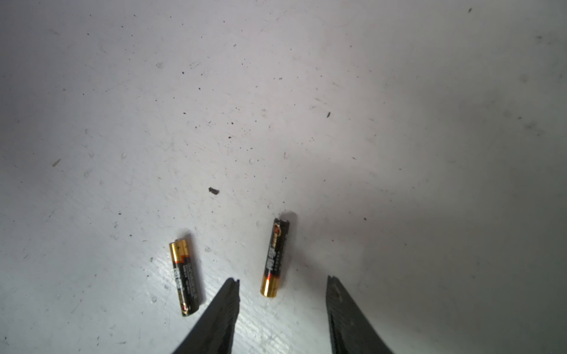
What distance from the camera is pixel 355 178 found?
0.13m

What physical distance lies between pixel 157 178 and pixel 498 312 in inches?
8.98

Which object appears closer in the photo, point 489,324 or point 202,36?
point 489,324

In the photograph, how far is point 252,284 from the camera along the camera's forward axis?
129 millimetres

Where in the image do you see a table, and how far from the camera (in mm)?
(136, 177), 145 mm

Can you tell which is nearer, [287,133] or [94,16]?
[287,133]

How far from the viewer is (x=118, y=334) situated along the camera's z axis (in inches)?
5.28

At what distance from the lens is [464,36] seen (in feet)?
0.44

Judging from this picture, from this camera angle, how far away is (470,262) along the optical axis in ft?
0.39

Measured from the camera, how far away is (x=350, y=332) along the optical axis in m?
0.06

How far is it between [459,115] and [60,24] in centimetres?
31.6

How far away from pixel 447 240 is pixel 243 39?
7.40 inches

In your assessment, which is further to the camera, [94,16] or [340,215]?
[94,16]

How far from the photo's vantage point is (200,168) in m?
0.14

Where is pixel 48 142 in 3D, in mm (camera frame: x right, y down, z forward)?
(-184, -23, 156)

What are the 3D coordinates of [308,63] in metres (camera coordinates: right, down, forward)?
(0.018, -0.074, 0.143)

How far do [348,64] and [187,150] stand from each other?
128mm

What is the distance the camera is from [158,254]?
0.14 m
